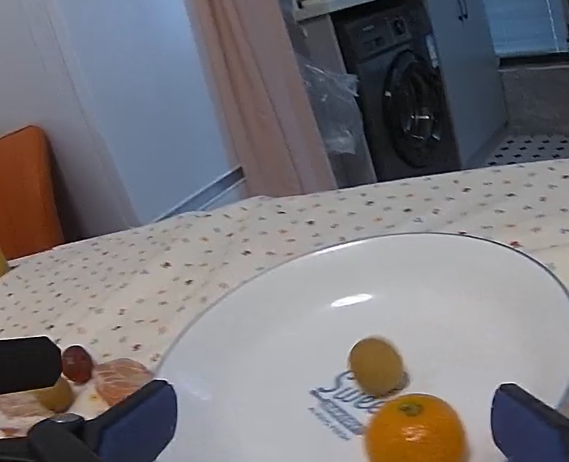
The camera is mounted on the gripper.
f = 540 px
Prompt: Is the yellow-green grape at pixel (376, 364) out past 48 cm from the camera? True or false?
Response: false

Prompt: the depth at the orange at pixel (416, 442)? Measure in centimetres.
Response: About 18.3 cm.

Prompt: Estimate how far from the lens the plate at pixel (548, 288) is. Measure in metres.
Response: Roughly 0.232 m.

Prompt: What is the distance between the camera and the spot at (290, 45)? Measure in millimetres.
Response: 1328 mm.

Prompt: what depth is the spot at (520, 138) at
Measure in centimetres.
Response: 256.5 cm or so.

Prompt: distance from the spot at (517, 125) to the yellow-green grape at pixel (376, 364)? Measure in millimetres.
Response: Just about 2712 mm.

